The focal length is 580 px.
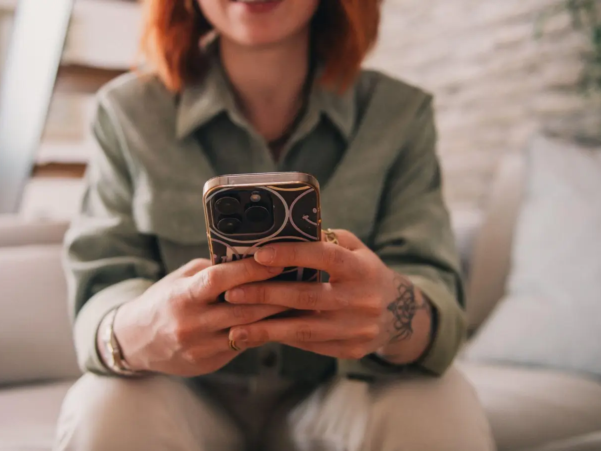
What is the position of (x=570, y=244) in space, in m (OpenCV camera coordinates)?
(0.48, 0.03, 1.05)

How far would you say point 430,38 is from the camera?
6.75ft

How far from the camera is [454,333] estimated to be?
2.33 feet

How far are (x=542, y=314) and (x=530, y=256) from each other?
0.12 m

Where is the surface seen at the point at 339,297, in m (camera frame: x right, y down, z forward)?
(0.04, 0.07, 0.58)

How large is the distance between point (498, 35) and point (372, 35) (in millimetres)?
998

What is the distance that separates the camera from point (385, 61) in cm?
230

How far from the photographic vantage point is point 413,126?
872 millimetres

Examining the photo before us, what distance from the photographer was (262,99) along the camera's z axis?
0.90 meters

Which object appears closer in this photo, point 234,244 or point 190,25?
point 234,244

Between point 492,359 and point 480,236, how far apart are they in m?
0.33

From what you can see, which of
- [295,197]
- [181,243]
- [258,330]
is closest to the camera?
[295,197]

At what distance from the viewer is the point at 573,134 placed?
4.62 ft

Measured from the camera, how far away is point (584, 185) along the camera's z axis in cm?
108

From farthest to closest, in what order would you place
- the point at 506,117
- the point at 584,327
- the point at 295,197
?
the point at 506,117, the point at 584,327, the point at 295,197

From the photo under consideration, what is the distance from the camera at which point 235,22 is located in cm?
78

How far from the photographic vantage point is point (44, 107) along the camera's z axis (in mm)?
1571

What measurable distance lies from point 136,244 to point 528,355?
27.9 inches

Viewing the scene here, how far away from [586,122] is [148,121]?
1216mm

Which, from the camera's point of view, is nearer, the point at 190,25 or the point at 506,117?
the point at 190,25

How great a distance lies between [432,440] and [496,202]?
86 centimetres

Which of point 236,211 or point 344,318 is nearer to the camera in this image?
point 236,211

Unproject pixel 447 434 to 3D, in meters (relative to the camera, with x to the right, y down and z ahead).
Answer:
(0.15, 0.22, 0.61)
